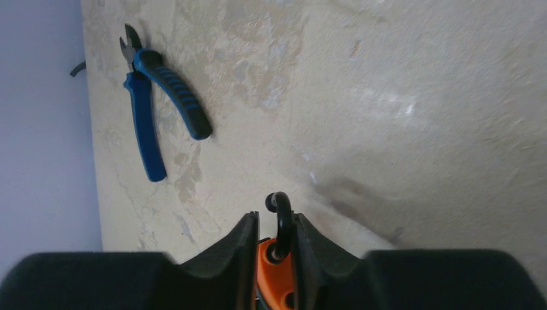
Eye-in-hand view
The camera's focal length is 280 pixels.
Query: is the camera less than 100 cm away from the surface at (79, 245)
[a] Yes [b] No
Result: [a]
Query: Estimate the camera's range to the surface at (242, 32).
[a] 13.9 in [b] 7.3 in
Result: [b]
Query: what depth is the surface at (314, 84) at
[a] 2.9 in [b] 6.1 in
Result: [b]
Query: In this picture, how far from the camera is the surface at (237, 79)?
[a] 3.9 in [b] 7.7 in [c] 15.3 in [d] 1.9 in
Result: [b]
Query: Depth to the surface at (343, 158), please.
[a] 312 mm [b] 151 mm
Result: [b]
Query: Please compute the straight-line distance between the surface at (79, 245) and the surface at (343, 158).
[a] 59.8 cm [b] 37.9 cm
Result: [a]
